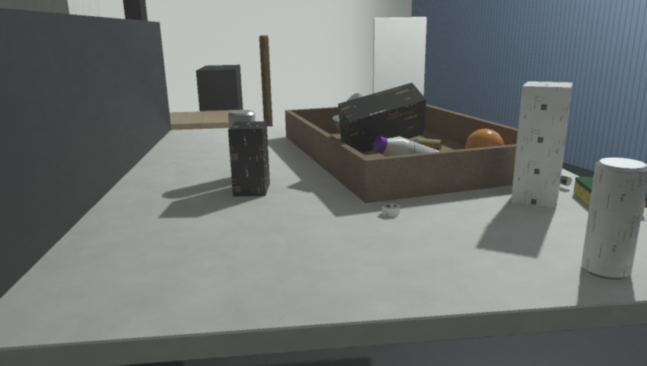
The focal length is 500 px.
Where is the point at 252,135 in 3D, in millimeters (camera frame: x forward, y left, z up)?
(868, 122, 82)

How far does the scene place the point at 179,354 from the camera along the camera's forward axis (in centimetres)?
49.6

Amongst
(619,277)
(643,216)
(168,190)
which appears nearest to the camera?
(619,277)

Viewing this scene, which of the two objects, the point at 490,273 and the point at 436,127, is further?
the point at 436,127

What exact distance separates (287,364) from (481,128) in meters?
0.94

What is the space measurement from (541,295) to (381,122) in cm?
52.1

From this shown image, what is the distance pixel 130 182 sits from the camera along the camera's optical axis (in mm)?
999

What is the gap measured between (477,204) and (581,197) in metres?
0.18

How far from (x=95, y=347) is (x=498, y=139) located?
32.19 inches

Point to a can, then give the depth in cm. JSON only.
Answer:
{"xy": [614, 217], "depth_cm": 55.8}

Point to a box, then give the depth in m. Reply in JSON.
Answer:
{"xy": [541, 142], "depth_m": 0.794}

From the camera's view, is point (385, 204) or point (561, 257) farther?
point (385, 204)

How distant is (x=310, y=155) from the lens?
3.838 feet

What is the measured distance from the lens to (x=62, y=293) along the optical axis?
574mm

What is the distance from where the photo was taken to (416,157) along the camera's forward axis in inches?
33.77

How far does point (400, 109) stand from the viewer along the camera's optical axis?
0.99m

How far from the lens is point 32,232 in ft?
2.12

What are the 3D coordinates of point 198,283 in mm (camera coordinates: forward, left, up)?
(592, 147, -118)

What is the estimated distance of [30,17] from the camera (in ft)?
2.20
